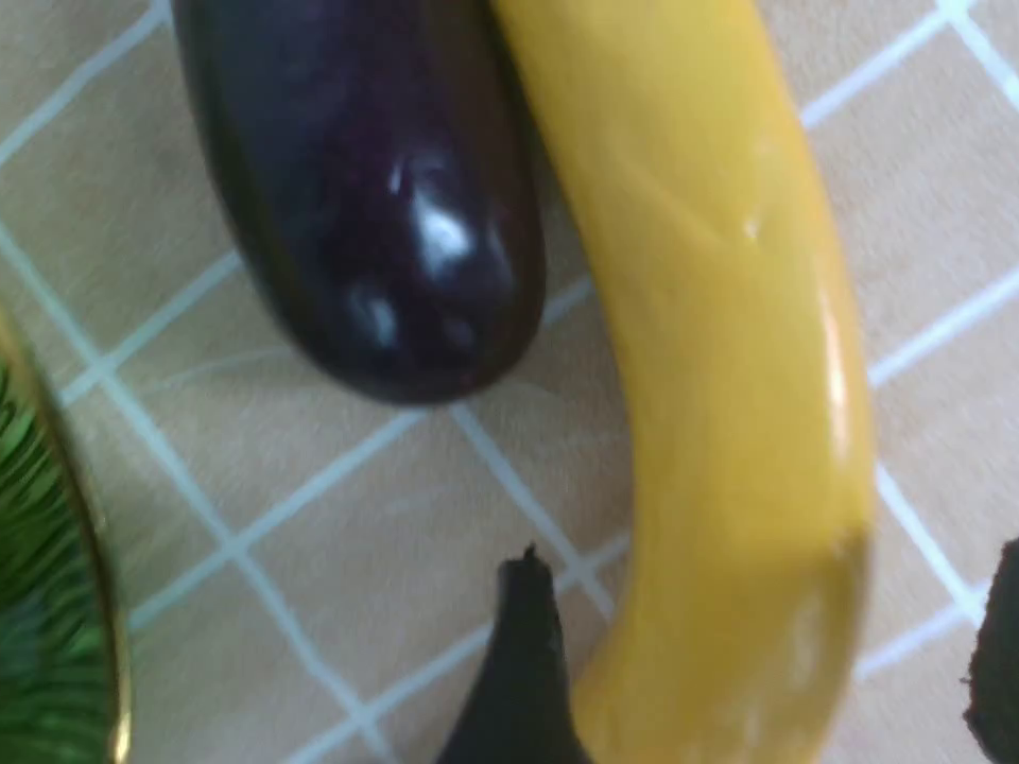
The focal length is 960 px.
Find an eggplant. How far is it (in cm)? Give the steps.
Location: (375, 180)
Endpoints: (225, 213), (531, 171)
Span in pixels = √((531 - 225)² + (213 - 171)²) = 309 px
Actual span ≈ 4.5 cm
Distance = focal length · actual span / span in pixels = 960 · 4.5 / 309 = 14.0 cm
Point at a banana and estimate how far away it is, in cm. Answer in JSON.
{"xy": [736, 317], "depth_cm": 13.2}
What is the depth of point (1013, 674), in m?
0.101
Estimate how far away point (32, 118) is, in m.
0.177
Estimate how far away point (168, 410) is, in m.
0.182
